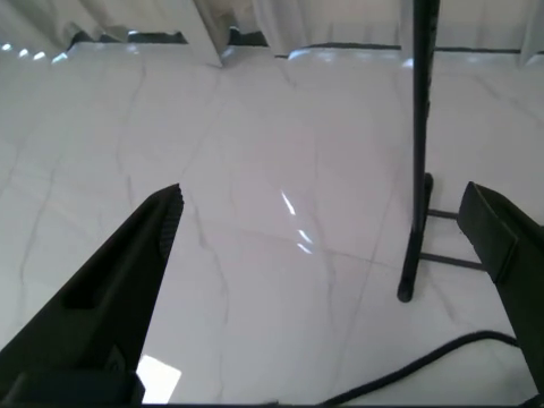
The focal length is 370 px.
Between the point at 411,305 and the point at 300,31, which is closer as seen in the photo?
the point at 411,305

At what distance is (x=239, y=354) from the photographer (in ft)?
3.43

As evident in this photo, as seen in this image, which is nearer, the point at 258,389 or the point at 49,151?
the point at 258,389

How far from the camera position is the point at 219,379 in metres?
1.03

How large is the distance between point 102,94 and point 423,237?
168.9 cm

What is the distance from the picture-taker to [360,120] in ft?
4.44

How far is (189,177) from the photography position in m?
1.46

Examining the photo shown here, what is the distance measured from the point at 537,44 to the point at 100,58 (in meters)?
2.08

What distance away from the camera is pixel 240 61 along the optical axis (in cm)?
171.8

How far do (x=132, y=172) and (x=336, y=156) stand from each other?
33.37 inches

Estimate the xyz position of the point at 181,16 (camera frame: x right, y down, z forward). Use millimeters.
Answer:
(-378, -796, 1581)

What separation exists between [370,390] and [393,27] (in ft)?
4.12

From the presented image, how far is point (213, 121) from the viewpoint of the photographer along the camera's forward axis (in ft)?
5.16

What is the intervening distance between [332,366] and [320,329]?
0.10 m

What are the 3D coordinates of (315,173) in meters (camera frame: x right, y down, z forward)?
(0.157, -0.105, 1.290)

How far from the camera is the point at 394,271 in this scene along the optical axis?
1.04 m

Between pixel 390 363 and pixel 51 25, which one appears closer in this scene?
pixel 390 363

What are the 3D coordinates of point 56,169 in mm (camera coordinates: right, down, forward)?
(-972, -156, 1714)

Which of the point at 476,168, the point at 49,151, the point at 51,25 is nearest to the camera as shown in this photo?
the point at 476,168

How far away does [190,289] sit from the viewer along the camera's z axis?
1.20 meters

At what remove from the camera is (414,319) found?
95.5 cm

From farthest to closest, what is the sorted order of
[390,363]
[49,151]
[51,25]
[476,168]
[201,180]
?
[51,25]
[49,151]
[201,180]
[476,168]
[390,363]

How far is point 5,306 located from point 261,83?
4.299 ft
